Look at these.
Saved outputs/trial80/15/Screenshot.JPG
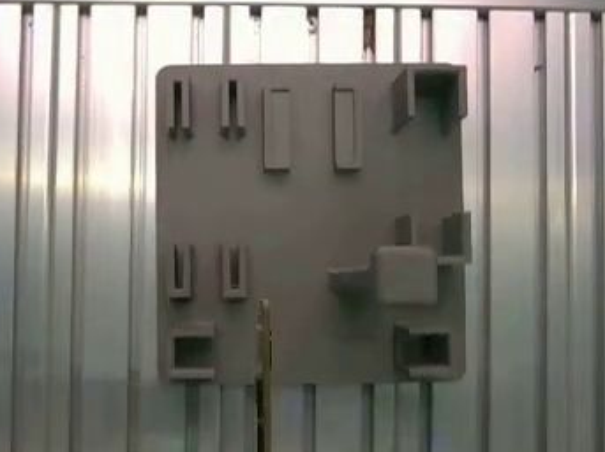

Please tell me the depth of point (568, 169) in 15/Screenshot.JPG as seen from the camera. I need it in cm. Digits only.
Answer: 51.0
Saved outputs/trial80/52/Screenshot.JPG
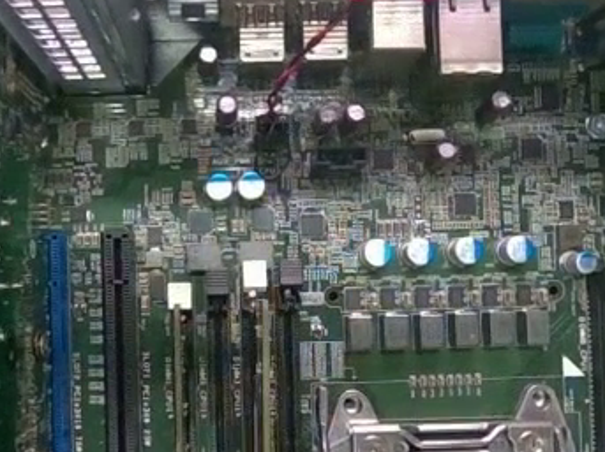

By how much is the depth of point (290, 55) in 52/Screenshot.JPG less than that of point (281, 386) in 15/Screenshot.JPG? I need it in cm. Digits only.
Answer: 26.5
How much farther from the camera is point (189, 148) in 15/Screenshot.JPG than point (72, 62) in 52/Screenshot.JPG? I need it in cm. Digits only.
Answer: 29.3
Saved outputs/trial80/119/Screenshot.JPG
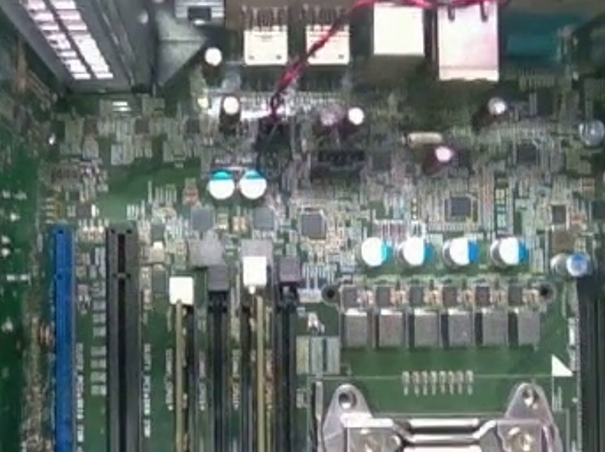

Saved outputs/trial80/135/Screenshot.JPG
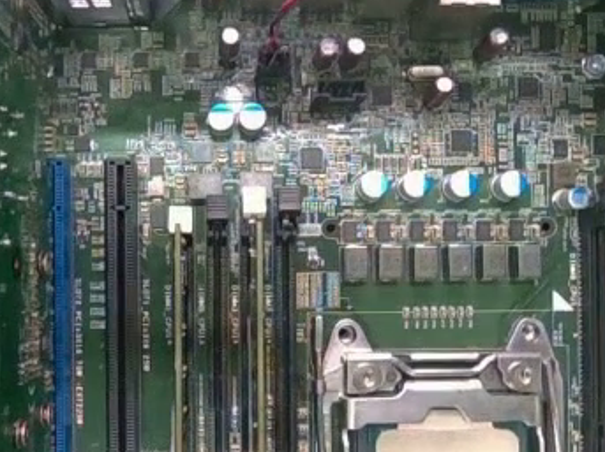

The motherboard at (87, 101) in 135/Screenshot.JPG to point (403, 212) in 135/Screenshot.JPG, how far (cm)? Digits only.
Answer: 10.3
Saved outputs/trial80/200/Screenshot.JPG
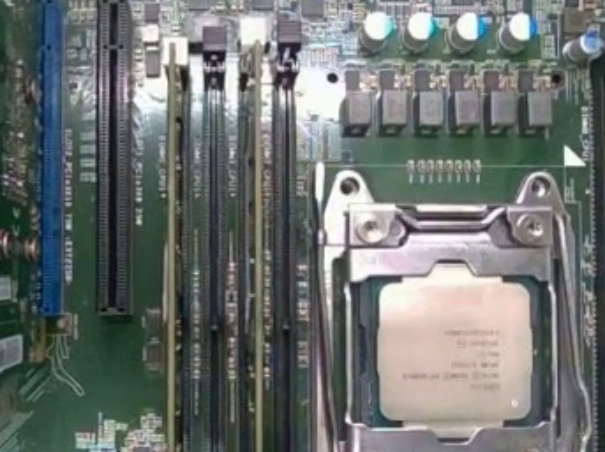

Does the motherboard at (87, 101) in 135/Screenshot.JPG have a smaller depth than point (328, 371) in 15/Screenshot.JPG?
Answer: yes
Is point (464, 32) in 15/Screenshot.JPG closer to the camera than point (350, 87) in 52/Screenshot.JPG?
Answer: no
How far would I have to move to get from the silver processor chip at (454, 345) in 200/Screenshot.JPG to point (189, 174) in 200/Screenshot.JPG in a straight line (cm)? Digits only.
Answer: 8.9
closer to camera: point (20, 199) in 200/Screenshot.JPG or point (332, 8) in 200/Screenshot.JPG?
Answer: point (20, 199) in 200/Screenshot.JPG
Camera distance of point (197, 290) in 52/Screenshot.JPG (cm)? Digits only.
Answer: 20.0
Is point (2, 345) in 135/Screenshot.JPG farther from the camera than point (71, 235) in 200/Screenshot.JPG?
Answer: no
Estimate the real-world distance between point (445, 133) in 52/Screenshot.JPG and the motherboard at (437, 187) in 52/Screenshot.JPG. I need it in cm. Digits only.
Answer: 1.6
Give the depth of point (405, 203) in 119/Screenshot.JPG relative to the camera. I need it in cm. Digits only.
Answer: 22.2
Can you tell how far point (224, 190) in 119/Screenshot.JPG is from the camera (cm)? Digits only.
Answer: 20.7
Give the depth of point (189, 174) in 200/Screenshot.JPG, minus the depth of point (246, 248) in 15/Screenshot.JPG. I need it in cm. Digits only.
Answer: -26.8
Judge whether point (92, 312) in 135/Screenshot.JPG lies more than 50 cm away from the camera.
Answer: no
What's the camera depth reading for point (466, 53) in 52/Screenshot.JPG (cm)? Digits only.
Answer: 19.1
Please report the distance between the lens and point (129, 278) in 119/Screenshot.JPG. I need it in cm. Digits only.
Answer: 20.5
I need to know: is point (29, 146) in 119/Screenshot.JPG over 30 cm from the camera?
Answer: no
